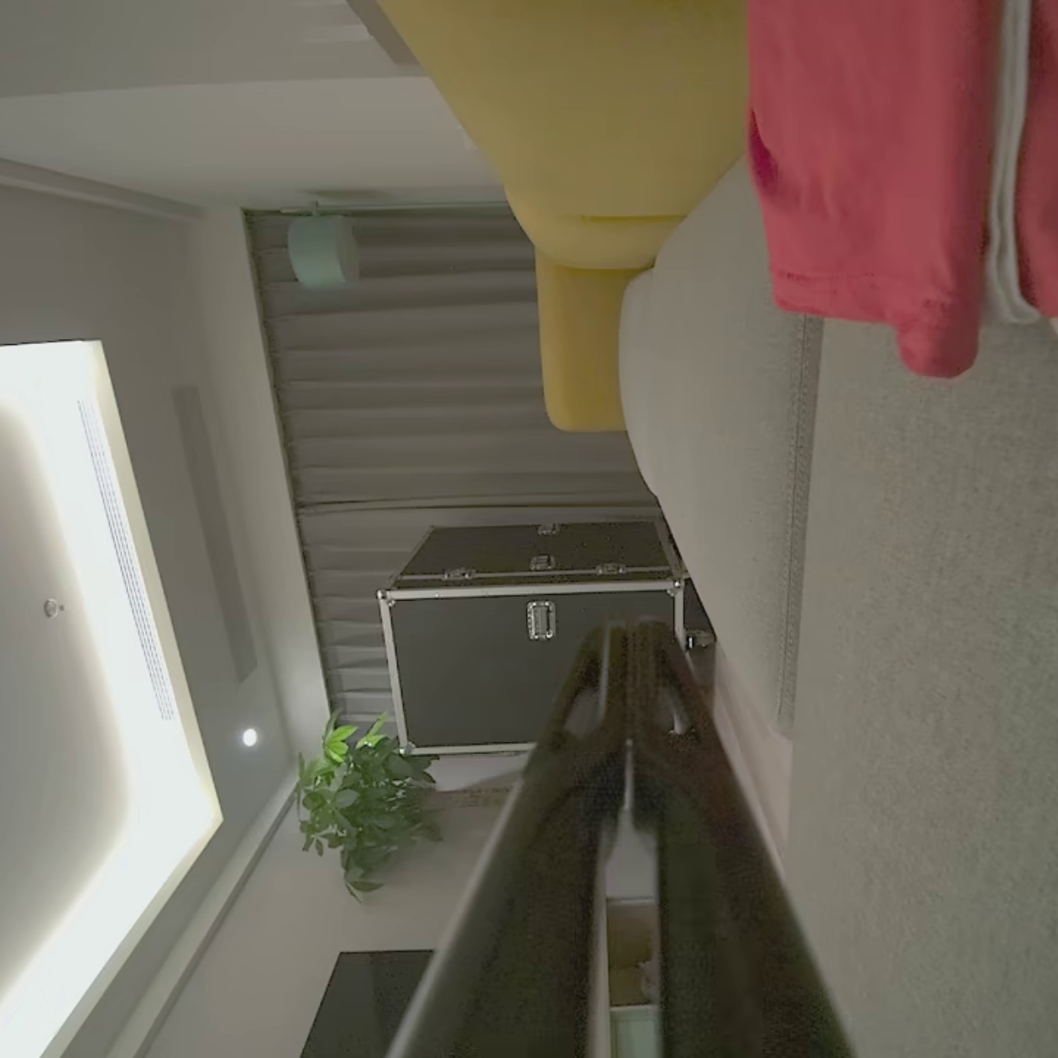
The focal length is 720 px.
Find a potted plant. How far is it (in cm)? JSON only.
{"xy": [356, 801], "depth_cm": 327.0}
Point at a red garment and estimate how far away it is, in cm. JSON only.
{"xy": [930, 162], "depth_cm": 15.2}
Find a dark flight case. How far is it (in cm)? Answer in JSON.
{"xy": [532, 631], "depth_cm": 280.3}
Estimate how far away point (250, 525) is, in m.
3.720
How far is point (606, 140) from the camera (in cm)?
78.5
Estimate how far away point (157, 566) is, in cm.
301.6
